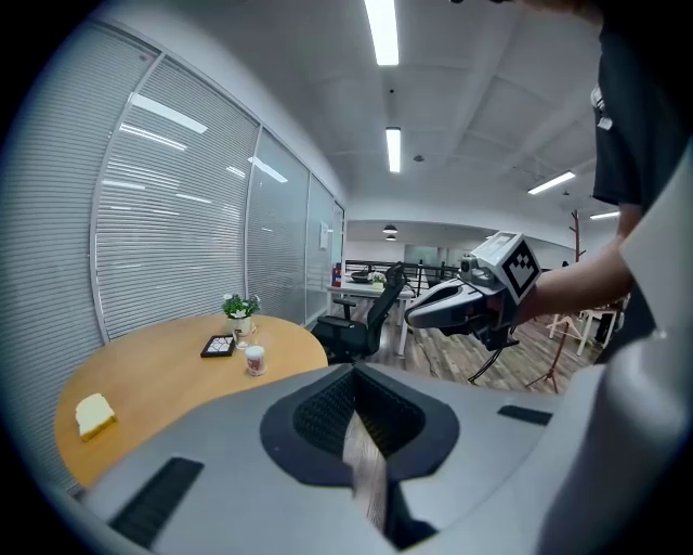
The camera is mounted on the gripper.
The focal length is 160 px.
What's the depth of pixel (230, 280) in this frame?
roughly 3.9 ft
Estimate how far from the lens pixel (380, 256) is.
roughly 16.0 ft
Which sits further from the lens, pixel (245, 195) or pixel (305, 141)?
pixel (305, 141)
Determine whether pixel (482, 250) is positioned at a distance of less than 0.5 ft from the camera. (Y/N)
N
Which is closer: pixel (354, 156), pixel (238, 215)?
pixel (238, 215)
